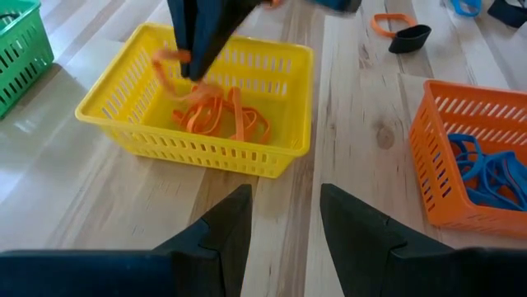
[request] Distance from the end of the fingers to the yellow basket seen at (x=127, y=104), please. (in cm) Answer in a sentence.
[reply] The straight-line distance between the gripper tips and the yellow basket seen at (x=127, y=104) is 16.8 centimeters.
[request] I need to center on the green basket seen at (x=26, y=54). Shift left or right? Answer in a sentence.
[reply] With respect to the fingers, the green basket seen at (x=26, y=54) is located on the left.
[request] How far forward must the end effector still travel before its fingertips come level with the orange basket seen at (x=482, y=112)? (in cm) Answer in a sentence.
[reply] Measured along the approach axis, the fingertips are short of the orange basket seen at (x=482, y=112) by 12.8 centimeters.
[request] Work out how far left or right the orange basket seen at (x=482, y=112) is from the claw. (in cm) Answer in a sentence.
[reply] The left/right displacement of the orange basket seen at (x=482, y=112) relative to the tool tip is 17.5 centimeters right.
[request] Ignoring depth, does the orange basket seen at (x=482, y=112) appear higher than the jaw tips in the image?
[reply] Yes.
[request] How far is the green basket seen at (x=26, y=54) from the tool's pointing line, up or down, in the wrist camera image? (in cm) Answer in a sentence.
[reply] In the end effector frame, the vertical misalignment between the approach axis and the green basket seen at (x=26, y=54) is 5.6 centimeters up.
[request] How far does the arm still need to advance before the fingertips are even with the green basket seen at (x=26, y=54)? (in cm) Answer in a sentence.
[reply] The remaining forward travel before the fingers are even with the green basket seen at (x=26, y=54) is 15.6 centimeters.
